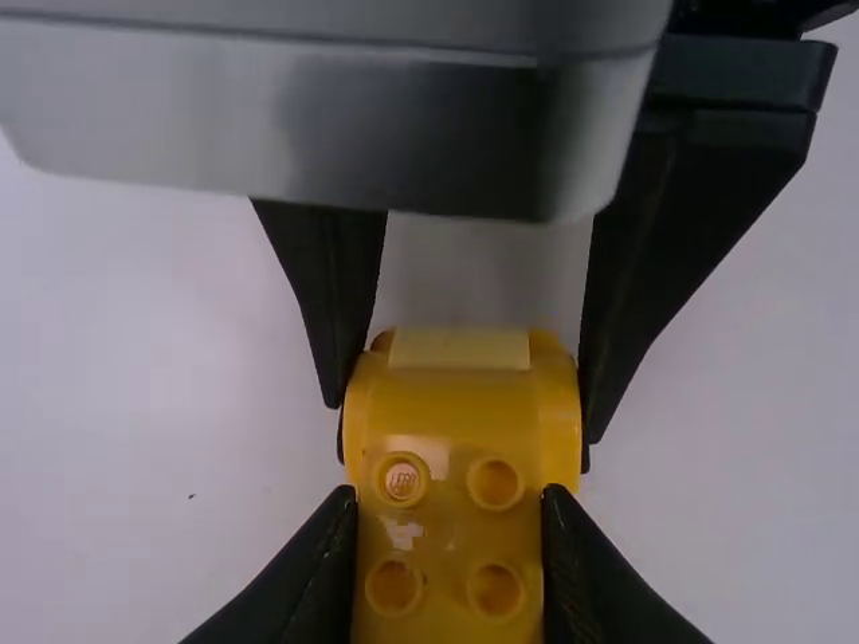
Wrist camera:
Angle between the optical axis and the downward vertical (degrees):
19
